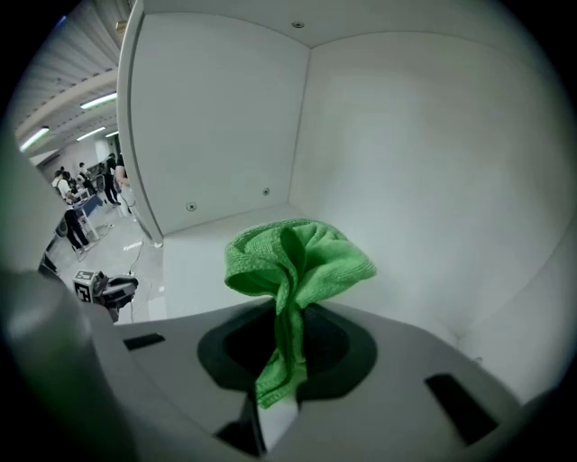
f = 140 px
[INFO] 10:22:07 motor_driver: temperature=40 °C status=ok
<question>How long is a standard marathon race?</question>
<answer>About 42.2 kilometres</answer>
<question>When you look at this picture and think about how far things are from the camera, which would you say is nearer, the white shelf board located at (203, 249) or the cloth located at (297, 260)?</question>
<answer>The cloth</answer>
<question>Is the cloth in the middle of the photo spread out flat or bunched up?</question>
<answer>The cloth is bunched up, with part of it hanging down.</answer>
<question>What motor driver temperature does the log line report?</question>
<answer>The log line reports a temperature of 40 °C.</answer>
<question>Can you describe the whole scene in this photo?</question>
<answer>A gripper holds a crumpled green cloth in front of the white interior of a box-like cabinet or shelf. On the left, beyond the panel, a bright room with ceiling lights and several people can be seen.</answer>
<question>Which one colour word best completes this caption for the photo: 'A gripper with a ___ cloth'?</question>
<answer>Green</answer>
